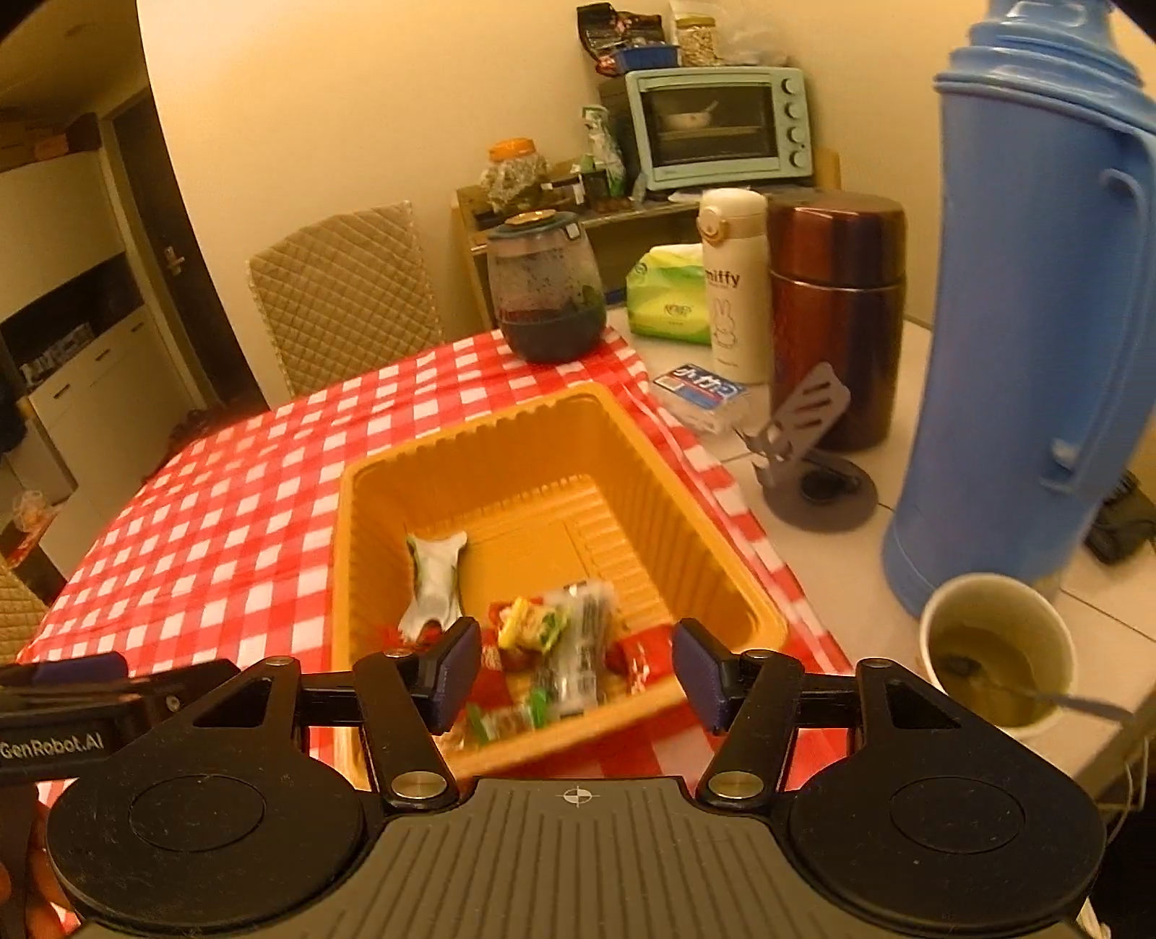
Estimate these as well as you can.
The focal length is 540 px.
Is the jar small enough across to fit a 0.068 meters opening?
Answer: no
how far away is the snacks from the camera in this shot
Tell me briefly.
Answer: About 0.280 meters.
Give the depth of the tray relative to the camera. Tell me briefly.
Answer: Depth: 0.392 meters.
